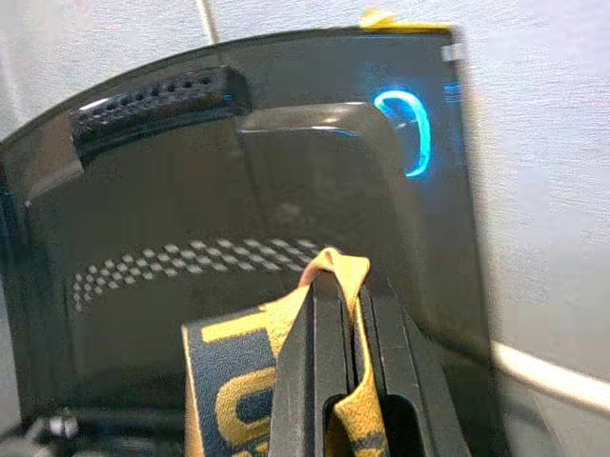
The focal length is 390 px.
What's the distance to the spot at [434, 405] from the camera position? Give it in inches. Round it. 3 inches
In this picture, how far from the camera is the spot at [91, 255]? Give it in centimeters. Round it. 36 centimeters
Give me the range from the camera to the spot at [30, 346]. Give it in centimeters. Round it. 39 centimeters
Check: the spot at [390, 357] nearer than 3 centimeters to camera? no
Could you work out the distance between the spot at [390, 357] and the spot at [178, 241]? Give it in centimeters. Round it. 27 centimeters
